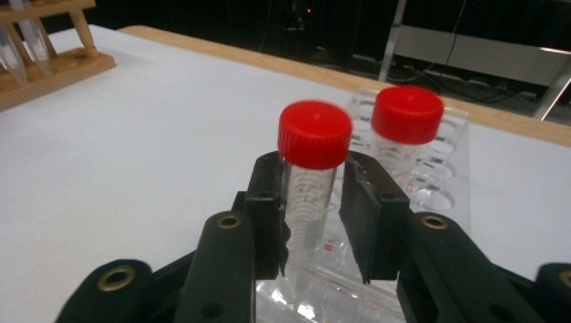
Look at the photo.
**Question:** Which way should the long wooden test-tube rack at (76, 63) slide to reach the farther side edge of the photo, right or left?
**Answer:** right

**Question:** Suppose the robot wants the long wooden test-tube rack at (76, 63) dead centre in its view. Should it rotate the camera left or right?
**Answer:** left

